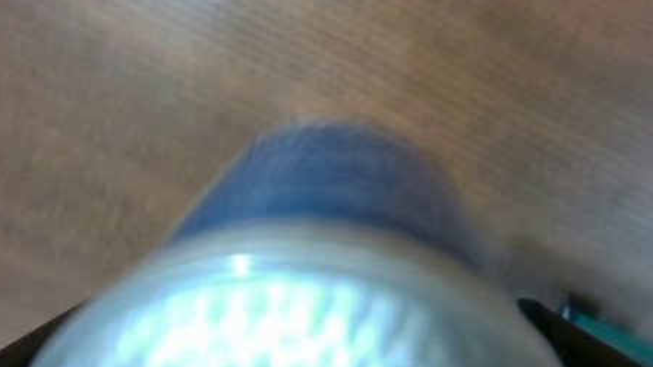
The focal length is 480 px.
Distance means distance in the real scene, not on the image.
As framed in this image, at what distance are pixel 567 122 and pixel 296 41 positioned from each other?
75mm

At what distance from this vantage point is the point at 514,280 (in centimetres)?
14.3

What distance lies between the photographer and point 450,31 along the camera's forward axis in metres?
0.120

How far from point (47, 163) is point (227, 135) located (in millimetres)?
58

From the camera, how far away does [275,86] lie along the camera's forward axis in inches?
5.07

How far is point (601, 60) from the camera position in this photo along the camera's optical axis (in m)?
0.120

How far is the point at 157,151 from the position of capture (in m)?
0.138

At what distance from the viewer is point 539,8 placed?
11.7 cm

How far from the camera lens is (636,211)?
0.436 feet

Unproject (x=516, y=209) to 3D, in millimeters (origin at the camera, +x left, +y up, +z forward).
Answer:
(-53, -7, 136)

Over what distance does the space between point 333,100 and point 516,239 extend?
0.066 metres

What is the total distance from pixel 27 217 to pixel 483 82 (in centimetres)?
14.3

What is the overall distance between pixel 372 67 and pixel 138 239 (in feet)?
0.291

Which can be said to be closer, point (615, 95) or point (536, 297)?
point (615, 95)

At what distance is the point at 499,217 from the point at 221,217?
3.09 inches

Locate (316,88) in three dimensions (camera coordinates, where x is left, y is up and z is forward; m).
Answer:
(0.003, 0.026, 0.128)

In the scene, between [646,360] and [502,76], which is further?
[646,360]

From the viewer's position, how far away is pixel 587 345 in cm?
7.5

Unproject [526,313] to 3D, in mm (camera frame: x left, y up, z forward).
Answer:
(-37, -24, 91)

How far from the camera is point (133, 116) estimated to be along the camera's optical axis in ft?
0.441
